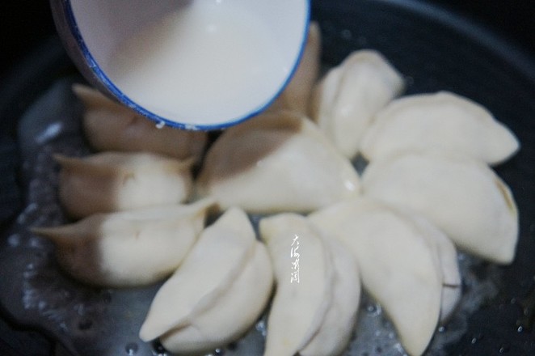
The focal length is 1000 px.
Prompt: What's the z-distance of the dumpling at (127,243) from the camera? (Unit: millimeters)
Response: It's roughly 496 millimeters from the lens.

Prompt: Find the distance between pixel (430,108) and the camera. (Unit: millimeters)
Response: 562 millimeters.

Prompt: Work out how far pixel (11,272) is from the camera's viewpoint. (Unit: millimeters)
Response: I'd estimate 506 millimeters.

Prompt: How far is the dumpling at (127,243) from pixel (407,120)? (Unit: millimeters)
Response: Looks like 174 millimeters.

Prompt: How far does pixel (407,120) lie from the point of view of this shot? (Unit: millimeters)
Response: Its depth is about 560 millimeters.

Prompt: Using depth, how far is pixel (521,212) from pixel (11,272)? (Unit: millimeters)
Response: 274 millimeters

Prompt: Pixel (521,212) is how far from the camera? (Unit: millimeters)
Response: The depth is 548 millimeters.

